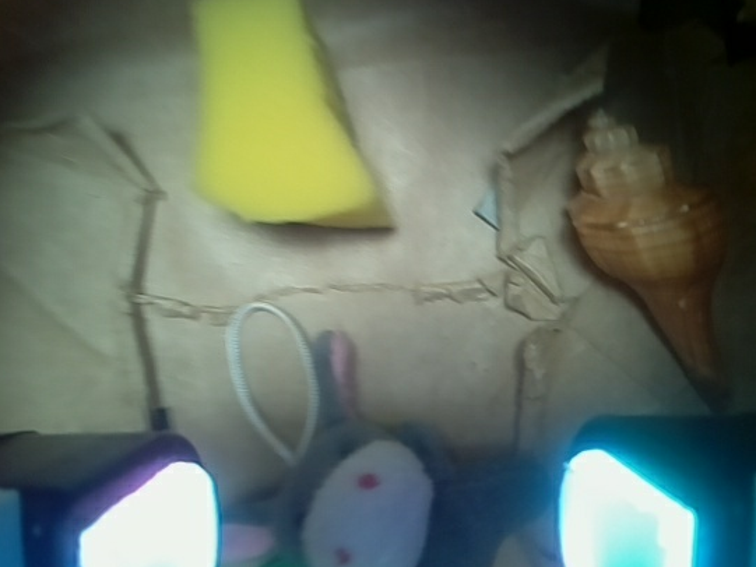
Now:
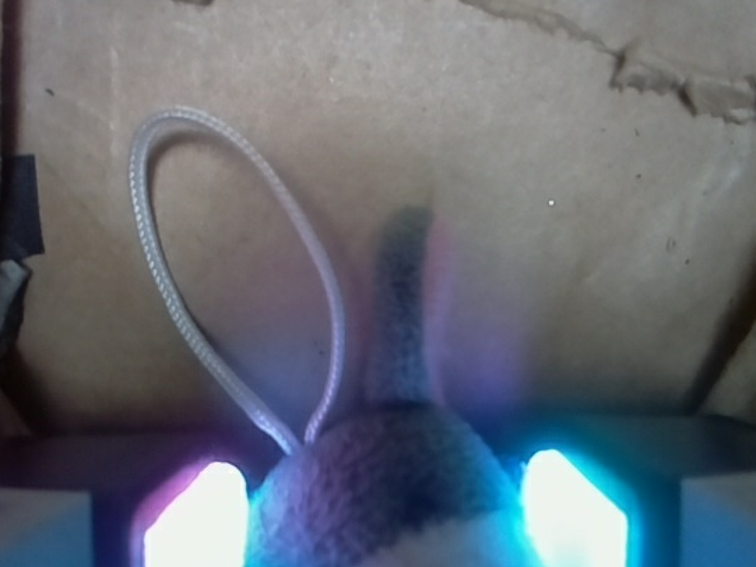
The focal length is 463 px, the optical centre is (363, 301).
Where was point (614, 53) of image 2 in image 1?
[412, 290]
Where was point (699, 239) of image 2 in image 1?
[487, 358]
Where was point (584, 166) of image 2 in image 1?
[417, 342]
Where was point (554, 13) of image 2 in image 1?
[380, 282]
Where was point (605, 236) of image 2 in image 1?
[440, 370]
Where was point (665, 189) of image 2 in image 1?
[460, 340]
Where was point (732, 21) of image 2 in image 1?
[465, 255]
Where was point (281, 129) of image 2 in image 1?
[278, 365]
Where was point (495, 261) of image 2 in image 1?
[391, 396]
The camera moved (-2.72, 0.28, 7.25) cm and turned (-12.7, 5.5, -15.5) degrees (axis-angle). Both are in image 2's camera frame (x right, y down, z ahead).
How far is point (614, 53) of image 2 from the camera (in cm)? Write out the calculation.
In image 1: (412, 290)
Lens distortion: too large to triangulate
Depth ≈ 5.8 cm
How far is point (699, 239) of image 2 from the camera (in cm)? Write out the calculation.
In image 1: (487, 358)
Lens distortion: too large to triangulate
Depth ≈ 6.3 cm
